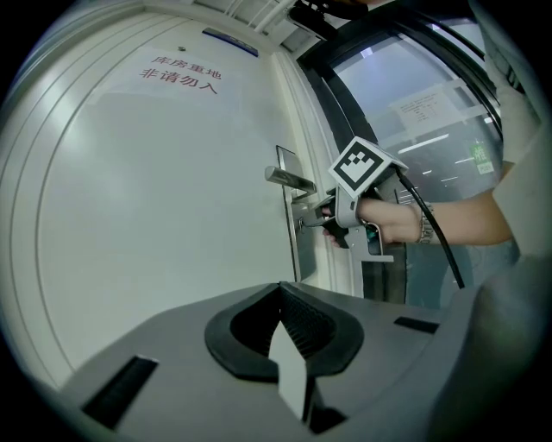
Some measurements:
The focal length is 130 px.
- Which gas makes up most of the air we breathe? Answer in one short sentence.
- Nitrogen makes up most of the air we breathe.
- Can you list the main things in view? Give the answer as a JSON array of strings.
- ["white door", "door handle", "sign with red Chinese characters", "glass panel", "hand", "black-and-white square marker", "black cable", "gripper"]
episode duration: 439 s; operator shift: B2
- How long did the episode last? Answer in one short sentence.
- The episode lasted 439 seconds.
- distance from camera to the handle at (x=289, y=179)?
- approximately 20.0 cm
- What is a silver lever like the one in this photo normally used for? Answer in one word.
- Opening
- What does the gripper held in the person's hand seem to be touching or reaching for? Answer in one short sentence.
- It seems to be at the metal lock plate, just below the lever.
- Distance from the handle at (x=289, y=179) to the spot at (x=181, y=207)?
- approximately 16.3 cm
